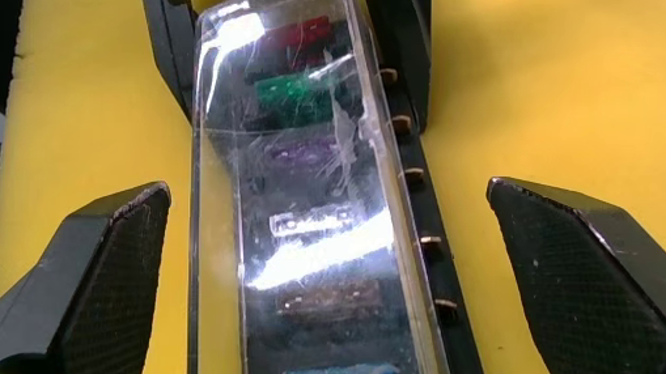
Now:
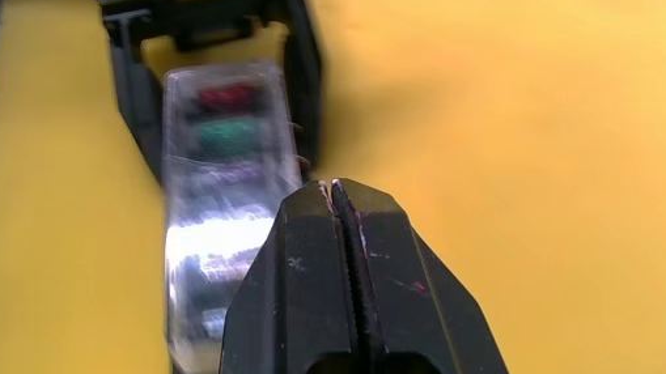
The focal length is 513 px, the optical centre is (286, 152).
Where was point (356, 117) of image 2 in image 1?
[474, 54]
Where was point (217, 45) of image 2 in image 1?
out of view
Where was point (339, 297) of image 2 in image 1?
on the gripper
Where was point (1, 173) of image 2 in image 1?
[34, 157]
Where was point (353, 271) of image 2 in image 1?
on the gripper
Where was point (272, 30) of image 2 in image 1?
out of view
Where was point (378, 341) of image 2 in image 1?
on the gripper
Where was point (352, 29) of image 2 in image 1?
out of view
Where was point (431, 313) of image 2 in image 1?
on the gripper
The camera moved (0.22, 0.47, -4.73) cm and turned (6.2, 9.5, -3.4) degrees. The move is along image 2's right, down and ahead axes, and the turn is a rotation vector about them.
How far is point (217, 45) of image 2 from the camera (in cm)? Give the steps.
Same point in image 1: out of view, so can't triangulate
Depth by eye ≈ 23.0 cm
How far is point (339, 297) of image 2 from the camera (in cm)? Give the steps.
Same point in image 1: it moves with the camera, so can't triangulate
Depth by eye ≈ 6.2 cm
